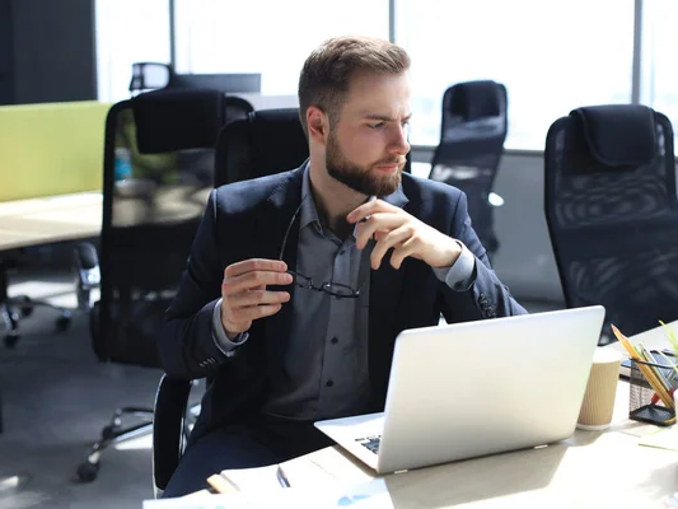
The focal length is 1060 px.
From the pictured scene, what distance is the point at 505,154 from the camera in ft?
18.9

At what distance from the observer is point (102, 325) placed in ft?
10.5

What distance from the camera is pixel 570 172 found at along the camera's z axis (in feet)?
8.70

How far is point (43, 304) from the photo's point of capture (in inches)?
211

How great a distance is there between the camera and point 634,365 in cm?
167

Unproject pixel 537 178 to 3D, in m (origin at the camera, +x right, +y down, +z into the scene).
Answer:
(1.06, -0.41, 5.66)

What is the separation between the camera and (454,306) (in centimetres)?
194

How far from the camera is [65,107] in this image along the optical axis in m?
4.58

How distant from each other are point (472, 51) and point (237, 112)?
3.01 meters

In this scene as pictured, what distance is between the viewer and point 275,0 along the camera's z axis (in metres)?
6.76

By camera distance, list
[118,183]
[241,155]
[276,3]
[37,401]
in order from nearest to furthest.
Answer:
[241,155] → [118,183] → [37,401] → [276,3]

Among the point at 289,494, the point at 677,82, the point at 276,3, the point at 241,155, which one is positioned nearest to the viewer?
the point at 289,494

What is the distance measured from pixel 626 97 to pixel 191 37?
323cm

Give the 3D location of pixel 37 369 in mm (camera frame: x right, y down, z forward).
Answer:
(-1327, 507, 4679)

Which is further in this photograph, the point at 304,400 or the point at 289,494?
the point at 304,400

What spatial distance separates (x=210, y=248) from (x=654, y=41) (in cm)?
384

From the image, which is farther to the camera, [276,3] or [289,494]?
[276,3]

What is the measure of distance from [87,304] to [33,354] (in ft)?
1.28

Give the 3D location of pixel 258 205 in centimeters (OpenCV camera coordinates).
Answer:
(-15, -9, 202)

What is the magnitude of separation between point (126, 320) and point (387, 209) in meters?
1.76

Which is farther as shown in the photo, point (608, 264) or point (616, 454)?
point (608, 264)

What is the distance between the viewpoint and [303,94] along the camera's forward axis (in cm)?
201

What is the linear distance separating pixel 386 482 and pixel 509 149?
4.54m
